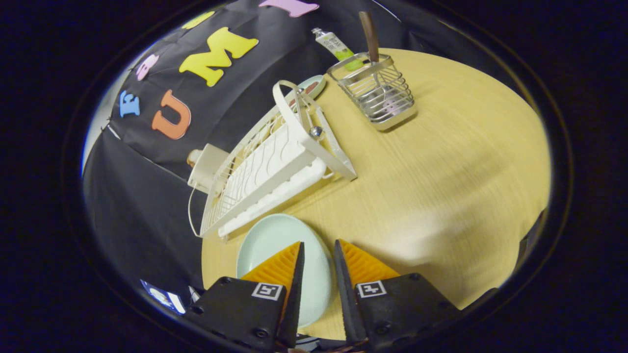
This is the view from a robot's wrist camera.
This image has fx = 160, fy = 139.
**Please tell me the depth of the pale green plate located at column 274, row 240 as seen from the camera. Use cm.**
approx. 23.1 centimeters

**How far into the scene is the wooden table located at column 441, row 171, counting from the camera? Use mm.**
approx. 130 millimeters

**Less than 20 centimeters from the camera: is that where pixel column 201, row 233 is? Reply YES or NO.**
NO

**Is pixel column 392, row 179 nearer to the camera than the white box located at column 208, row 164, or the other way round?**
pixel column 392, row 179

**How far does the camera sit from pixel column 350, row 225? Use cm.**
approx. 17.5 centimeters

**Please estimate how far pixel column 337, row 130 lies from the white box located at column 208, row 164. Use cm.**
approx. 51.8 centimeters

